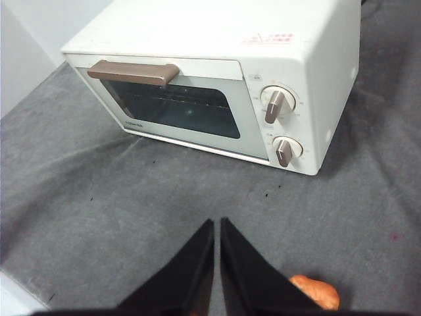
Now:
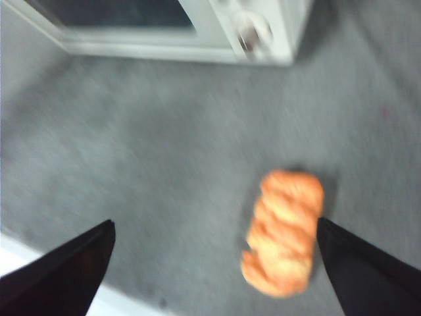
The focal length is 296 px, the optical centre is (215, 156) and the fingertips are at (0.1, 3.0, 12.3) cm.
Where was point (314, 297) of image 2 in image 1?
out of view
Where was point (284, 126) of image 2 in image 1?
[306, 233]
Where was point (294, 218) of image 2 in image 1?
out of view
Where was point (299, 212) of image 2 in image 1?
out of view
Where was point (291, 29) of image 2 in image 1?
[319, 153]
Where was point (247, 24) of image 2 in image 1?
[285, 146]
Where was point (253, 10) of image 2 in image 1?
[292, 138]
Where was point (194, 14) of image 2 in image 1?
[244, 131]
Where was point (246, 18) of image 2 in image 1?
[285, 143]
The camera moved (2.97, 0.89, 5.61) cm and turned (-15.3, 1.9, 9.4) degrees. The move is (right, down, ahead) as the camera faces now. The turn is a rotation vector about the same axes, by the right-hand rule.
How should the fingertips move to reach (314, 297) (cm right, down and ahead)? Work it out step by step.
Same point in image 1: out of view, so can't triangulate
Depth by eye ≈ 26.1 cm
Right of the camera = (x − centre x) × depth ÷ focal length = (314 − 215) × 26.1 ÷ 296 = 8.7 cm
Down from the camera = (y − centre y) × depth ÷ focal length = (297 − 156) × 26.1 ÷ 296 = 12.4 cm
Offset = (right, down, depth) − fingertips = (8.7, 12.4, 26.1) − (0.1, 3.0, 12.3) = (8.6, 9.4, 13.8) cm
Between the fingers? no
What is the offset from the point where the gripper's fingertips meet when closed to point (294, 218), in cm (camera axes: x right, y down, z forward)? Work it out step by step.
Same point in image 1: out of view, so can't triangulate
Depth by eye ≈ 25.7 cm
Right of the camera = (x − centre x) × depth ÷ focal length = (294 − 215) × 25.7 ÷ 296 = 6.9 cm
Down from the camera = (y − centre y) × depth ÷ focal length = (218 − 156) × 25.7 ÷ 296 = 5.4 cm
Offset = (right, down, depth) − fingertips = (6.9, 5.4, 25.7) − (0.1, 3.0, 12.3) = (6.8, 2.4, 13.4) cm
Between the fingers? no
